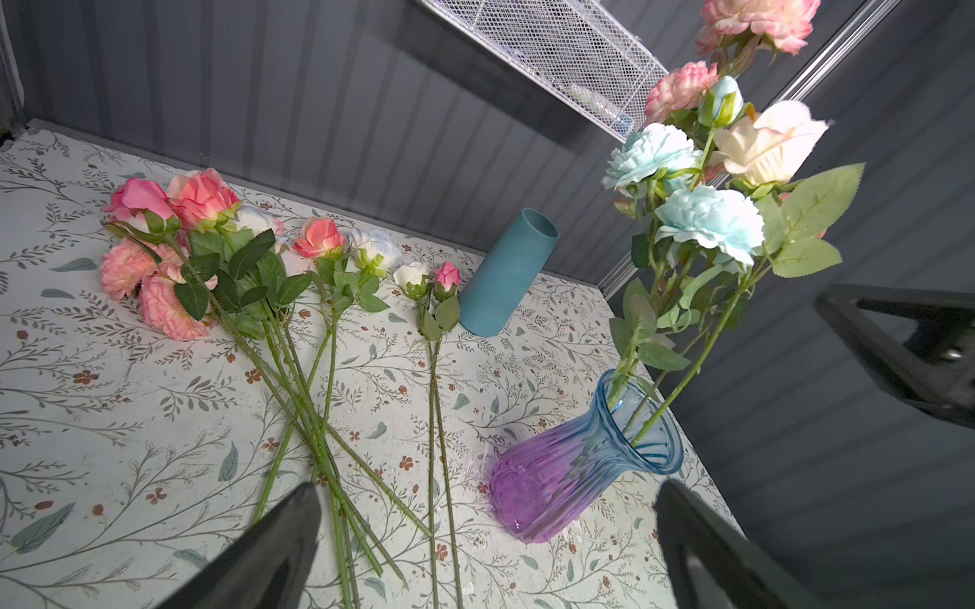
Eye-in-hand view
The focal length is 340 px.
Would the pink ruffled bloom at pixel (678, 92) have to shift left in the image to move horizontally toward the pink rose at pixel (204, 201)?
yes
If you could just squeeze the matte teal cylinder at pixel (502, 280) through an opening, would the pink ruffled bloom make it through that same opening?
yes
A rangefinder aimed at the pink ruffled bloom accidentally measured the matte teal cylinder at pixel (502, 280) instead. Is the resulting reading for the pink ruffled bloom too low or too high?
too high
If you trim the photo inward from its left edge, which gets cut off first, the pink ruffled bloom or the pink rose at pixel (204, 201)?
the pink rose
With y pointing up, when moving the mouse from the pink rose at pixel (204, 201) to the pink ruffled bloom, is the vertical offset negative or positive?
positive
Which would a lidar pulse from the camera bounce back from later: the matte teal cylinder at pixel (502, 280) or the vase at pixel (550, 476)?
the matte teal cylinder
